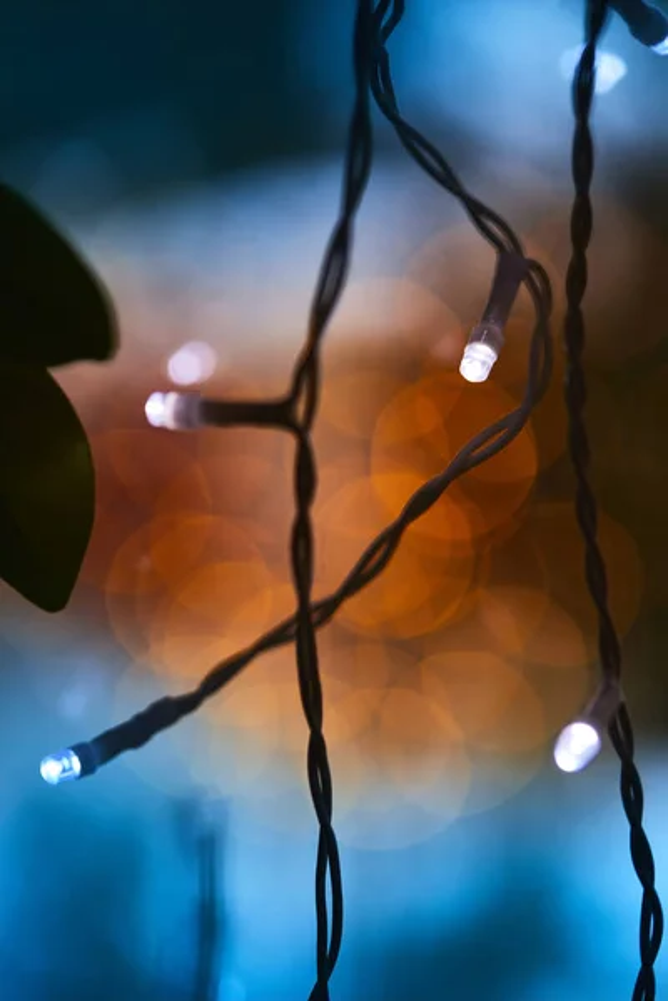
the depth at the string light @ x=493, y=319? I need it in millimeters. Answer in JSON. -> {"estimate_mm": 247}
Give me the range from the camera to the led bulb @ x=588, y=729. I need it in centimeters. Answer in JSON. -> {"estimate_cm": 23.1}
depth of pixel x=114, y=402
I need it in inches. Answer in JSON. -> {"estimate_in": 11.3}
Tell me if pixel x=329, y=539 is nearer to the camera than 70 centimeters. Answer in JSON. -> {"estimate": true}
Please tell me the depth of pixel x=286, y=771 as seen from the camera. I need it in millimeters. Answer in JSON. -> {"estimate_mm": 283}
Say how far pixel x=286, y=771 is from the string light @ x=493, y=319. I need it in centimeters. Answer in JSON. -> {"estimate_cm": 11.5}
